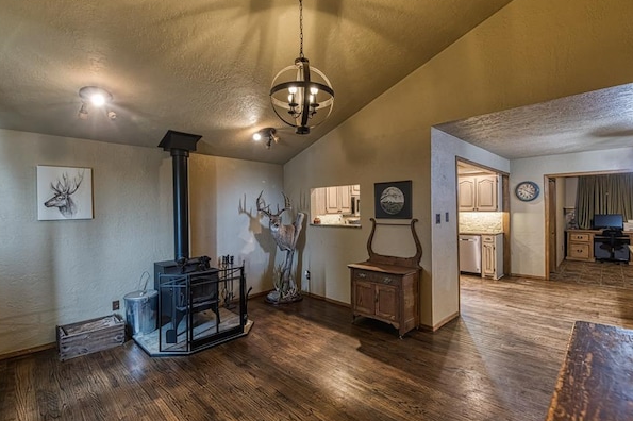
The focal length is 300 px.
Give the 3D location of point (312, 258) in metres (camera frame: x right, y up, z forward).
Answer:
(-0.07, -0.82, 5.18)

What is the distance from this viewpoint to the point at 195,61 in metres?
2.78

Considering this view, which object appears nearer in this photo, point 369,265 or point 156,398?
point 156,398

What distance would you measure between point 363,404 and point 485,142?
13.1 feet

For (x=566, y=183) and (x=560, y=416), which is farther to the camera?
(x=566, y=183)

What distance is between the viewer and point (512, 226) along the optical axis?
634 centimetres

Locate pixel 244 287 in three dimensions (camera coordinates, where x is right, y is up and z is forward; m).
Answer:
(-0.88, -0.94, 3.72)

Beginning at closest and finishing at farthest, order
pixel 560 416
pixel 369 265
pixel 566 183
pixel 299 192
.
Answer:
1. pixel 560 416
2. pixel 369 265
3. pixel 299 192
4. pixel 566 183

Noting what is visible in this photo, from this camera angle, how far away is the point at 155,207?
4115 millimetres

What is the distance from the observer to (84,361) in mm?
3093

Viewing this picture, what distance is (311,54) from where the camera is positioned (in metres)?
3.04

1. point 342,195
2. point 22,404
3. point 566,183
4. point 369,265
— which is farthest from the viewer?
point 566,183

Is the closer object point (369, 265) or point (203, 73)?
point (203, 73)

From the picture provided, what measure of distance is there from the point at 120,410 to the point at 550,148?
668 cm

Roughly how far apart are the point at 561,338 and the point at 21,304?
5.83 m

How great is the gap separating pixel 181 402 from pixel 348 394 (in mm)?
1326

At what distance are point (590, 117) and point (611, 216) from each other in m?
6.61

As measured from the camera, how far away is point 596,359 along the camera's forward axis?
3.92 ft

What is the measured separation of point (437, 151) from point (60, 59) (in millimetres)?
3770

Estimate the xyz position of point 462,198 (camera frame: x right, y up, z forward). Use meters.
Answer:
(3.30, 0.28, 6.84)

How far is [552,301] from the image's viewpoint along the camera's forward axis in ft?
15.2

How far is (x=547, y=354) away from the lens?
3003 mm

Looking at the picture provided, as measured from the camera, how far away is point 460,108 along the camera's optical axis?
3298 millimetres
